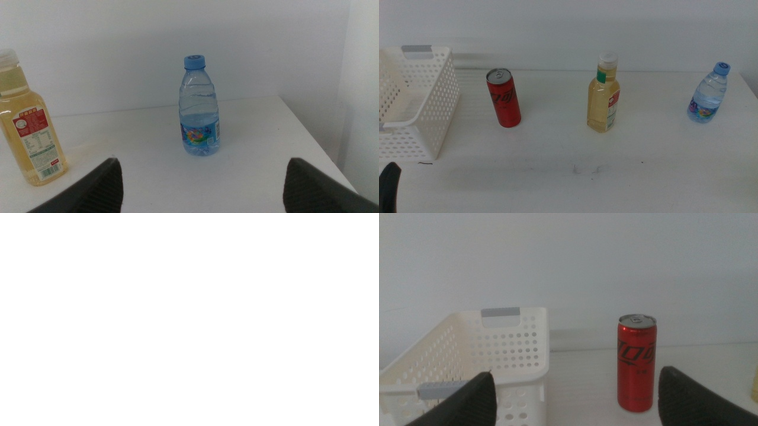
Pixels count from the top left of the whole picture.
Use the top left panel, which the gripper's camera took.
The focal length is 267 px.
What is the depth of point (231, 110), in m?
0.603
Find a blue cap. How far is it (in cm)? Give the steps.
Position in the image: (194, 62)
Endpoints: (184, 62), (205, 62)
Size in pixels = 205 − 184 = 21 px
Actual size ≈ 3.1 cm
Distance from the camera = focal length × actual size / size in pixels = 267 × 3.1 / 21 = 39.4 cm
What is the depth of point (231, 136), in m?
0.502
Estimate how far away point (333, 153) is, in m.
0.699
